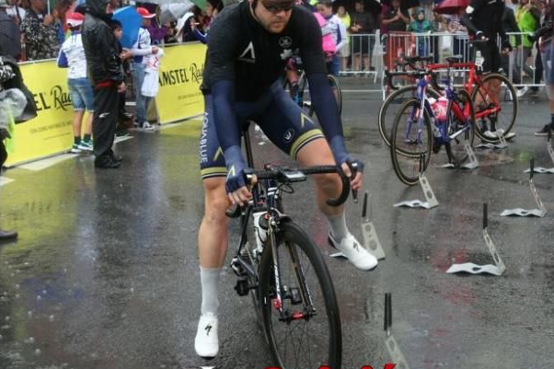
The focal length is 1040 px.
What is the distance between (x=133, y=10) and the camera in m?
15.5

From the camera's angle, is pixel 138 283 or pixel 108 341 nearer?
pixel 108 341

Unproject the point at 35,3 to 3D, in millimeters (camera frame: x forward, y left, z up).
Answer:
(14491, 3391, 2543)

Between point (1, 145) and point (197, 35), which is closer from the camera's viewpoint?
point (1, 145)

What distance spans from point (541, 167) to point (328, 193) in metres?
6.21

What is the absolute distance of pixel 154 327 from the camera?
6011 mm

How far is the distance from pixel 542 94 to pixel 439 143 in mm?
8779

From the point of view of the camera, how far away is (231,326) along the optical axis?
5941mm

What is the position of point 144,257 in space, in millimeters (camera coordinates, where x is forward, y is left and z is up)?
(7705, 982, -536)

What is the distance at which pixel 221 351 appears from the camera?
18.2 ft

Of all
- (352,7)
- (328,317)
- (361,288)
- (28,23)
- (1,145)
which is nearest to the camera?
(328,317)

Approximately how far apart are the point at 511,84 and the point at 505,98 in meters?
0.51

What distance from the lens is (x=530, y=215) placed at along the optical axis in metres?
8.77

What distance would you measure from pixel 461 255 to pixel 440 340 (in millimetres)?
2003

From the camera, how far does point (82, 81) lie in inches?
505

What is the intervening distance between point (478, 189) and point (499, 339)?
4564mm

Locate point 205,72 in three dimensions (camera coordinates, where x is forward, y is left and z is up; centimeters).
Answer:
(514, 35, 56)

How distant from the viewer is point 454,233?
324 inches

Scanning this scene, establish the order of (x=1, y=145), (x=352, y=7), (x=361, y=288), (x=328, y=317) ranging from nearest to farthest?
(x=328, y=317)
(x=361, y=288)
(x=1, y=145)
(x=352, y=7)

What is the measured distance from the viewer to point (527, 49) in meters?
19.4

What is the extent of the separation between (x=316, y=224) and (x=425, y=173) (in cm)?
264

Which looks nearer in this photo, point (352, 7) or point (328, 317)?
point (328, 317)

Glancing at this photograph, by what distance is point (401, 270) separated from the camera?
7.14m
